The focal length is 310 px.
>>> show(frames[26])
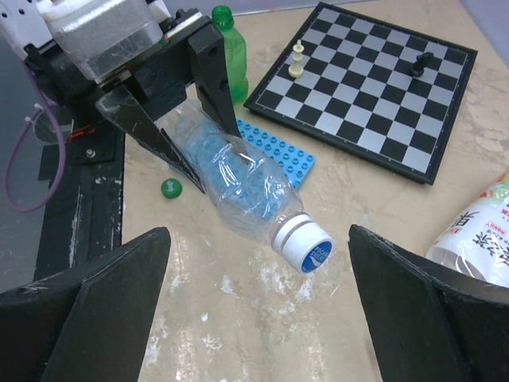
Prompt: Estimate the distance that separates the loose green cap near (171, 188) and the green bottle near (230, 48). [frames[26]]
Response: about 21.7 centimetres

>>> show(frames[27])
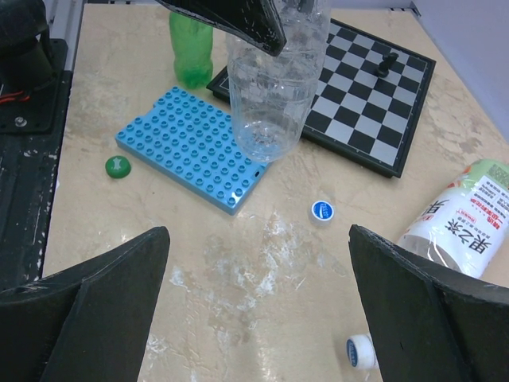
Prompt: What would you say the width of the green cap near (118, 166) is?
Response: about 3.1 centimetres

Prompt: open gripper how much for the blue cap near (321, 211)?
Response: about 3.0 centimetres

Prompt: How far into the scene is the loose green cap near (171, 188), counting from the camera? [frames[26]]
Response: about 45.6 centimetres

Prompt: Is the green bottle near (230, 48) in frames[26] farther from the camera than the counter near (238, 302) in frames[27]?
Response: yes

